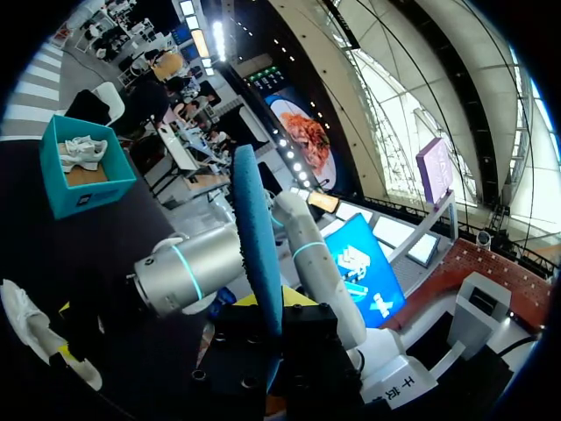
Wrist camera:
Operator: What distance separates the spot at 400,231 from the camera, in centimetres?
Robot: 300.8
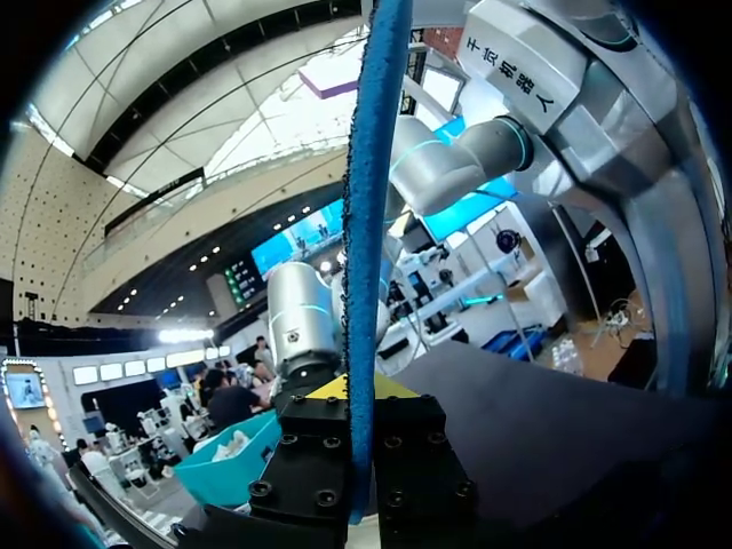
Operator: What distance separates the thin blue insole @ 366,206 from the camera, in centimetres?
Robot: 5.0
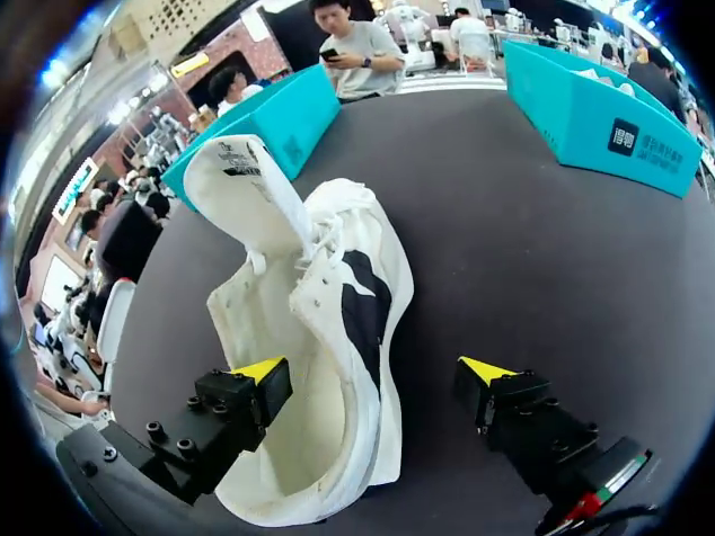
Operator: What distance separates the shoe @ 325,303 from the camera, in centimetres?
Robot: 10.8
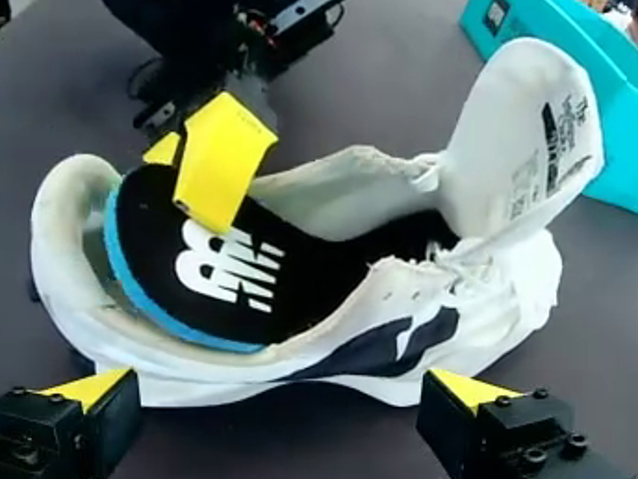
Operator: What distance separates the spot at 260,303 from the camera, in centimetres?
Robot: 13.6
